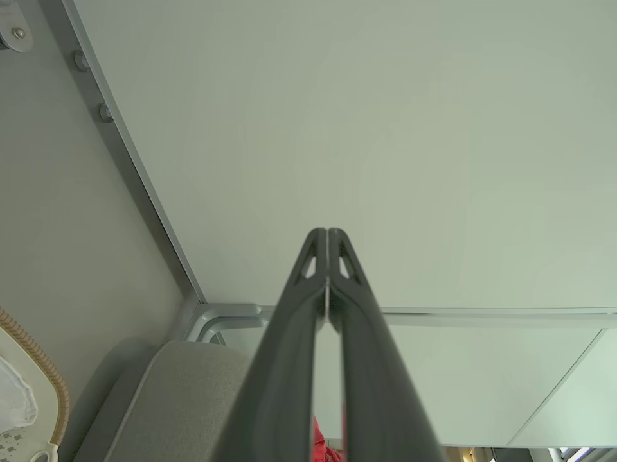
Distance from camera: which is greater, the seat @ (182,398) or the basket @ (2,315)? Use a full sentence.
Checking the seat @ (182,398) against the basket @ (2,315), the farther from the camera turns out to be the seat.
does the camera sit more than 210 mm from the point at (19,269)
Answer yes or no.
yes
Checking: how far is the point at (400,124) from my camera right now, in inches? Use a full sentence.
The depth of the point at (400,124) is 21.2 in.
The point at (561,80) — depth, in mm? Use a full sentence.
The point at (561,80) lies at roughly 453 mm from the camera.
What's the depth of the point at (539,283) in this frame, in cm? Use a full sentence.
The z-distance from the camera to the point at (539,283) is 72.1 cm.
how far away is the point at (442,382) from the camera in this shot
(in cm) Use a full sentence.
In this image, the depth of the point at (442,382) is roughly 103.9 cm.
